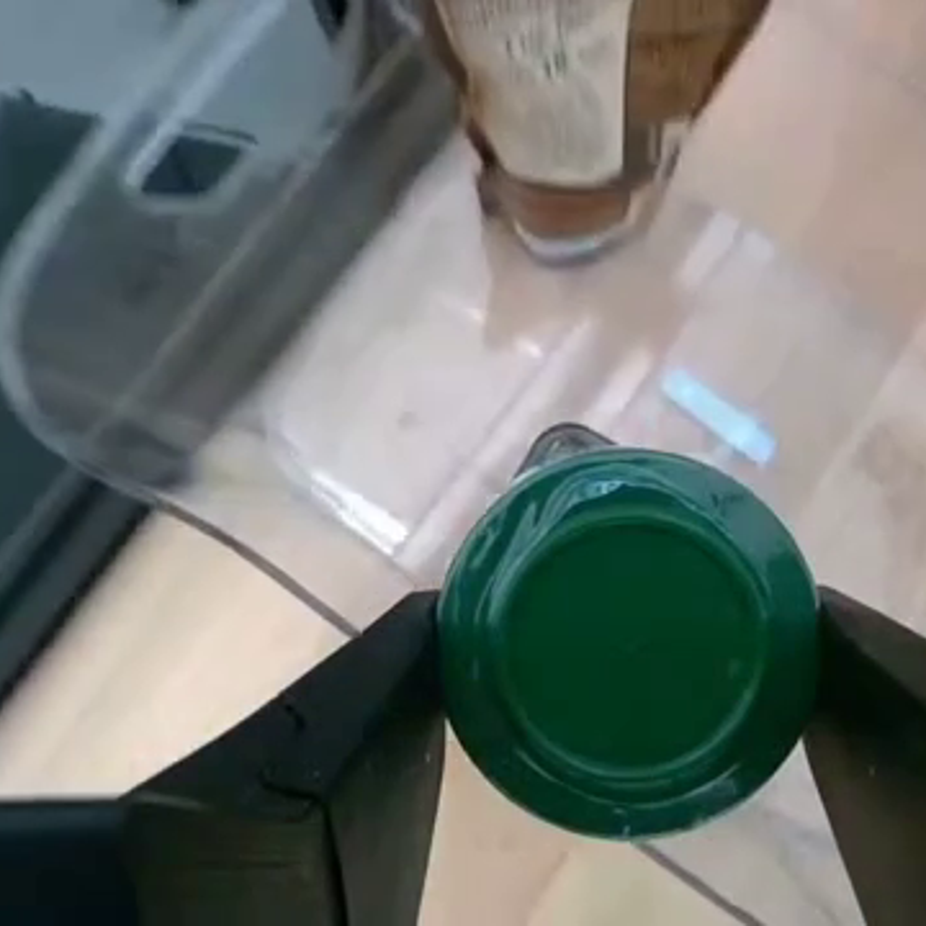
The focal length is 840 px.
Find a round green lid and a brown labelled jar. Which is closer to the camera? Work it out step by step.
Round green lid: at (623, 639), depth: about 8.5 cm
Brown labelled jar: at (580, 104), depth: about 17.3 cm
Compare the depths: 8.5 < 17.3
Closer to the camera: round green lid
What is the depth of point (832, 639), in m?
0.09
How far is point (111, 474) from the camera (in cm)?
23.3
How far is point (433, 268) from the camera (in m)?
0.25
